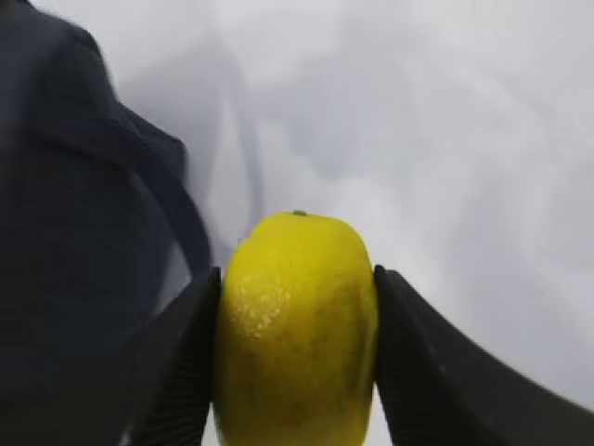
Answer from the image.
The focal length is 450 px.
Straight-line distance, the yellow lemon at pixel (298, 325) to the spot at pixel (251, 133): 10.4 inches.
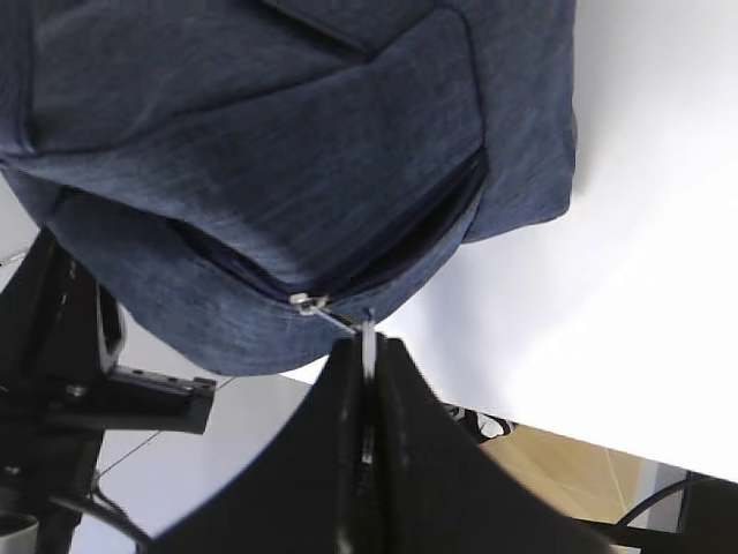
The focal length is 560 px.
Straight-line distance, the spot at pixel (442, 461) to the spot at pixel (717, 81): 7.8 inches.
